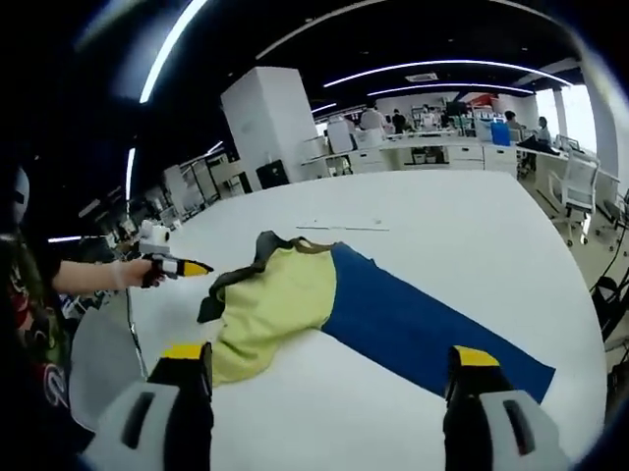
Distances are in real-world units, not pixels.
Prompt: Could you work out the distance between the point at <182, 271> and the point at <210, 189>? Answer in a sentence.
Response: Taking depth into account, the point at <182, 271> and the point at <210, 189> are 621.0 centimetres apart.

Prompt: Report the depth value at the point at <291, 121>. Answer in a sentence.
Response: The camera sees the point at <291, 121> at a depth of 266.0 centimetres.

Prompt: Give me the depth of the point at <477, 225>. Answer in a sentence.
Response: The estimated depth of the point at <477, 225> from the camera is 37.3 centimetres.

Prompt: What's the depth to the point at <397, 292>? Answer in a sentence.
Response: The distance from the camera to the point at <397, 292> is 29.3 centimetres.

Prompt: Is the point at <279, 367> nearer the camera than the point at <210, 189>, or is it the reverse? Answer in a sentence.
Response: Between the point at <279, 367> and the point at <210, 189>, the one that comes first in depth is the point at <279, 367>.

